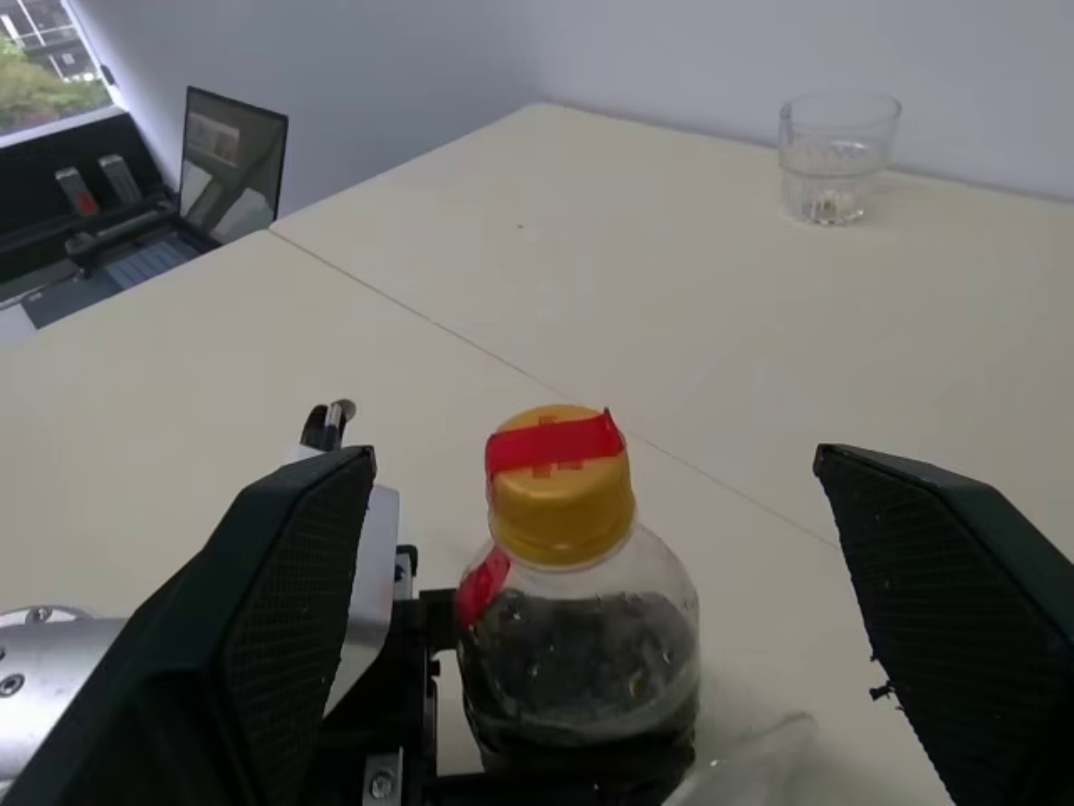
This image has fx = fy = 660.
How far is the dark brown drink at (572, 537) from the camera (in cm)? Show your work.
Actual size ≈ 7.7 cm
Opposite edges: (564, 404), (585, 746)
Size in the image = sqrt((585 - 564)^2 + (746 - 404)^2) = 343 px
Distance = focal length * actual size / size in the image = 660 * 7.7 / 343 = 14.8 cm
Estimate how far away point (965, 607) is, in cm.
7.0
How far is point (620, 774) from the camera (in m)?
0.152
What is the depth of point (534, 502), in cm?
12.1
